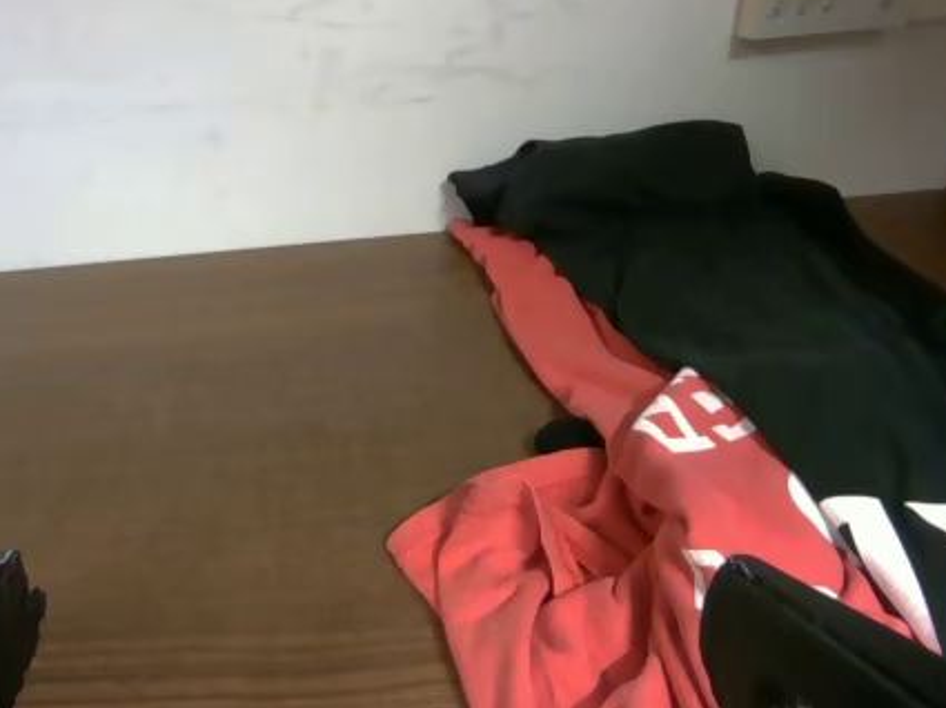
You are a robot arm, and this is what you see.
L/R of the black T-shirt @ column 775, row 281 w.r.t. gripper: right
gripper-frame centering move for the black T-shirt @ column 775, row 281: 25.6 centimetres right and 9.2 centimetres down
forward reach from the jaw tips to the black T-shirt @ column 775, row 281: 35.6 centimetres
